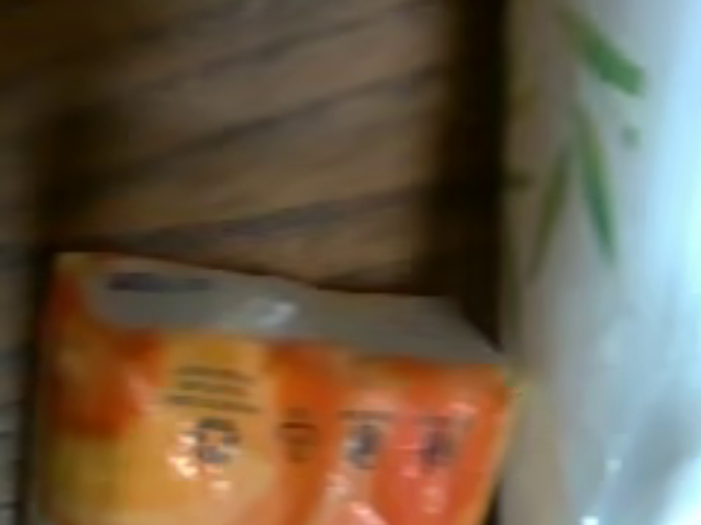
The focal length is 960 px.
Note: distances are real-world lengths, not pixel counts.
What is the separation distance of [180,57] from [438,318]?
44mm

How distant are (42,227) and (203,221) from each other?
0.063 feet

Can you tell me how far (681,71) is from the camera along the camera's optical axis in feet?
0.281

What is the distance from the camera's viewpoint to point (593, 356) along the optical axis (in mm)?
99

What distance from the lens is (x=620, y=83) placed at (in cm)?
8.9

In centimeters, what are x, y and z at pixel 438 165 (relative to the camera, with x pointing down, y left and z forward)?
(-1.2, -1.0, 12.3)

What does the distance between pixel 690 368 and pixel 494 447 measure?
21 millimetres

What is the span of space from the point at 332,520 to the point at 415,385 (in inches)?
0.64

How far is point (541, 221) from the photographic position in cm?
10.0

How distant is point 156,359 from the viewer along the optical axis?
9.3 centimetres

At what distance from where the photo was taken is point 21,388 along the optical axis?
0.380 ft

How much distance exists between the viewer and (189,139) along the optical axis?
0.368 feet

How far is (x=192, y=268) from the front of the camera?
116mm

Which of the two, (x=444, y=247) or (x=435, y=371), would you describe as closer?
(x=435, y=371)

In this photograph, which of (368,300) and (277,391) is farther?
(368,300)

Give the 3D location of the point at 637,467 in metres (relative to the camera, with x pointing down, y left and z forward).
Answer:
(0.022, -0.030, 0.103)

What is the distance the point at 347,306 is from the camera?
0.381ft

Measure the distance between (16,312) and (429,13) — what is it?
6.1 cm

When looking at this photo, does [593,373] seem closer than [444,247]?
Yes

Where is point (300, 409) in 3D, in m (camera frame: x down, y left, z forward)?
(0.015, 0.005, 0.095)
